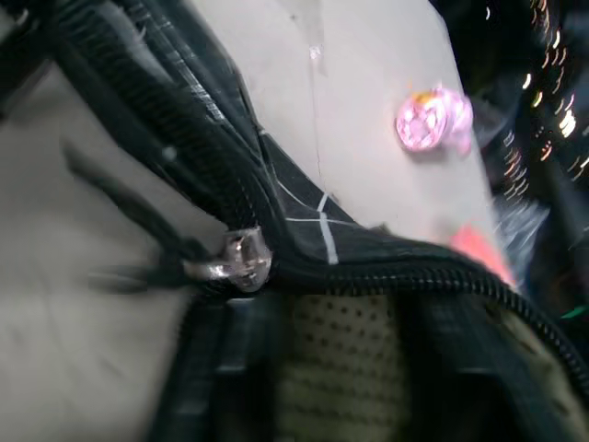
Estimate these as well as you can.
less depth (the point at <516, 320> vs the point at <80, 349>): the point at <516, 320>
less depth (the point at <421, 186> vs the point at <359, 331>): the point at <359, 331>
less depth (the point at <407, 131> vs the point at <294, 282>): the point at <294, 282>
